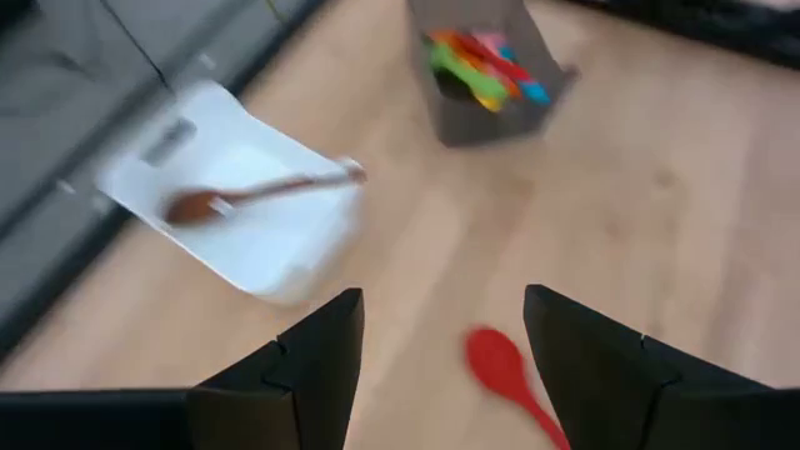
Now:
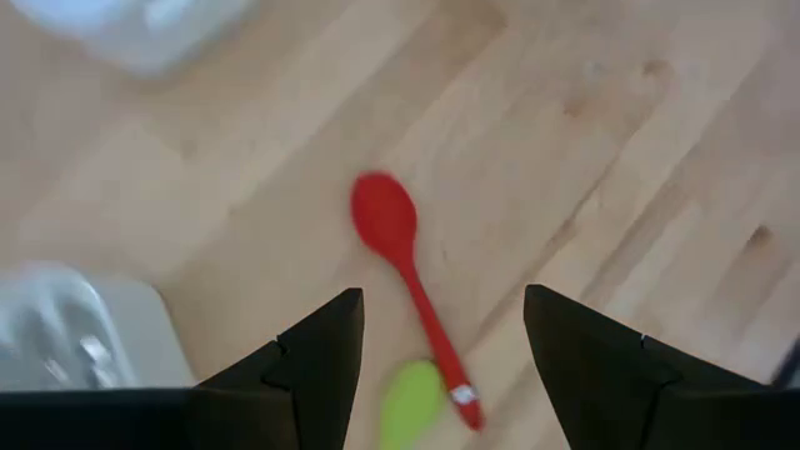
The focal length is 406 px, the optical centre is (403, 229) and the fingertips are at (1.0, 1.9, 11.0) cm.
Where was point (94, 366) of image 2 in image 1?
out of view
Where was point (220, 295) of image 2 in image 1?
out of view
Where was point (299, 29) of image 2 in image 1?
[390, 233]
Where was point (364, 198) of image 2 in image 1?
[475, 348]
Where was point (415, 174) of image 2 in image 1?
[508, 319]
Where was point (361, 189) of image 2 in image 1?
[470, 342]
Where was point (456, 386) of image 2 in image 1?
out of view
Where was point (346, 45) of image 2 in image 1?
[426, 235]
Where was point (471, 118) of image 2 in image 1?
[536, 262]
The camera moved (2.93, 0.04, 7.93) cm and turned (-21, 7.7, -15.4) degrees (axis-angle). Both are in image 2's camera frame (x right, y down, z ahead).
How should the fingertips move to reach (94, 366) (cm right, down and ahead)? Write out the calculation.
In image 1: out of view, so can't triangulate
Depth: about 19.9 cm
Right of the camera: about -15.4 cm
Down from the camera: about 6.9 cm
Offset = (right, down, depth) - fingertips = (-15.4, 6.9, 19.9) - (1.0, 1.9, 11.0) = (-16.4, 5.0, 8.9) cm
If I closed now, would that point be between the fingertips? no
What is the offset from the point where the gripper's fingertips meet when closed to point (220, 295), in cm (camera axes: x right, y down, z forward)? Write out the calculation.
In image 1: out of view, so can't triangulate
Depth: about 27.5 cm
Right of the camera = (x - centre x) * depth / focal length = (220 - 403) * 27.5 / 406 = -12.4 cm
Down from the camera = (y - centre y) * depth / focal length = (295 - 229) * 27.5 / 406 = 4.5 cm
Offset = (right, down, depth) - fingertips = (-12.4, 4.5, 27.5) - (1.0, 1.9, 11.0) = (-13.4, 2.6, 16.5) cm
If I closed now, would that point be between the fingertips? no
